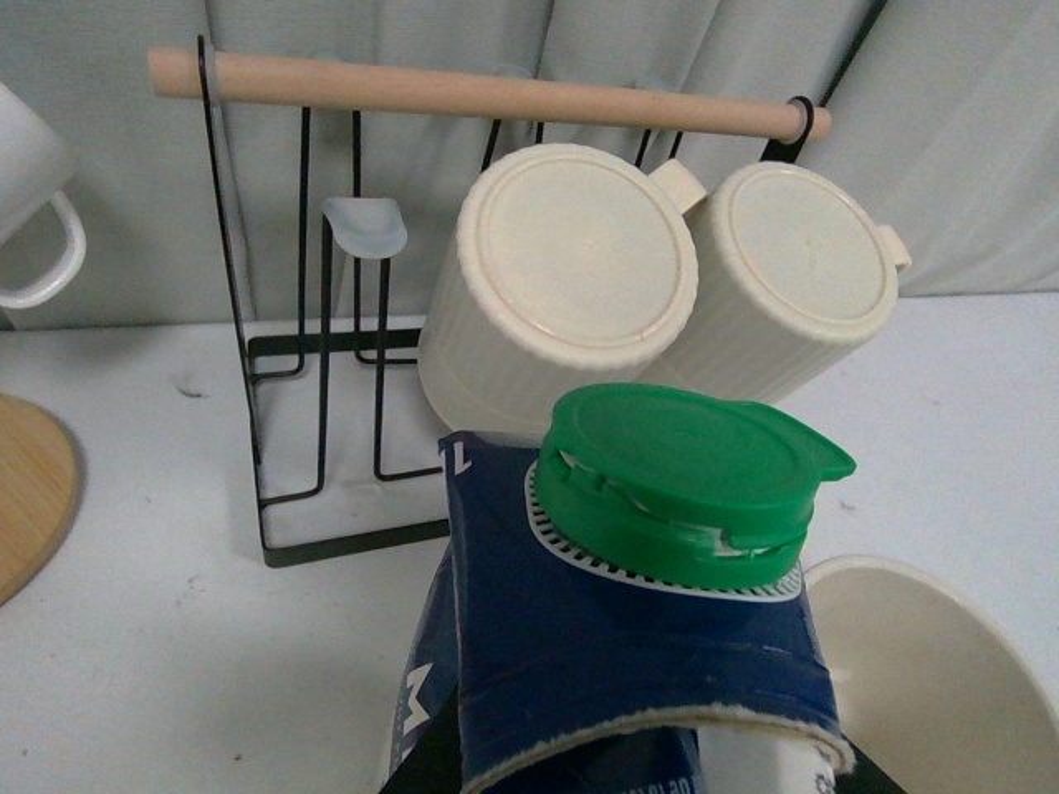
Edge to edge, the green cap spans 30 mm.
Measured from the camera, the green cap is 66 mm away.
